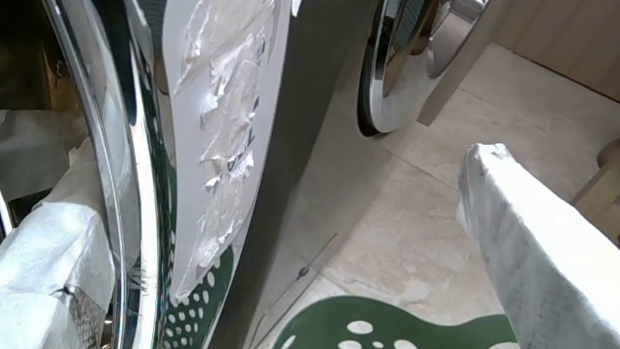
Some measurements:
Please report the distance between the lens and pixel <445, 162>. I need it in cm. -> 112.9
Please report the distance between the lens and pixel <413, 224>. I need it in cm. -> 96.7
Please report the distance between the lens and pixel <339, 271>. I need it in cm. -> 84.7
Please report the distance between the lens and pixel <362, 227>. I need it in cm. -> 92.7
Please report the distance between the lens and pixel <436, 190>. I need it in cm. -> 105.5
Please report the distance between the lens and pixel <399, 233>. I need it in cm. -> 94.2
